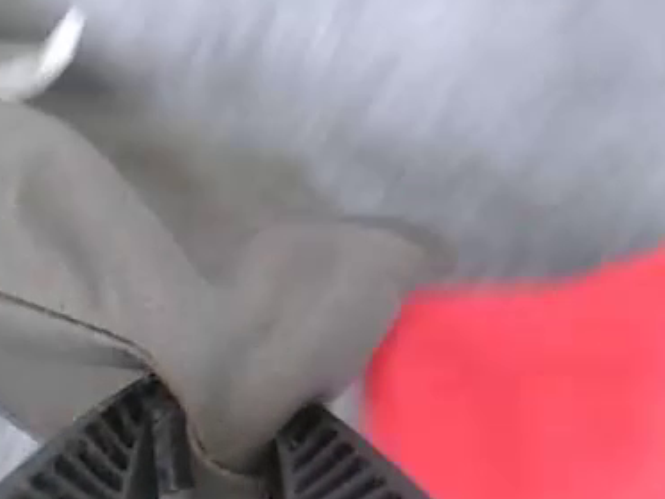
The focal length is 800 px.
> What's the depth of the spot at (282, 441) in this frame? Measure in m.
I'd estimate 0.12 meters.
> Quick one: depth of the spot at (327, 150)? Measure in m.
Somewhere near 0.23 meters.
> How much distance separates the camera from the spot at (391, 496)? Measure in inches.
Estimated at 4 inches.
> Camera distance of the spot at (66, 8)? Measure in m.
Roughly 0.21 meters.
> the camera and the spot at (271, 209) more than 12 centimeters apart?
yes
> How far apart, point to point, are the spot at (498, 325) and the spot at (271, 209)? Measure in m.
About 0.07 meters.
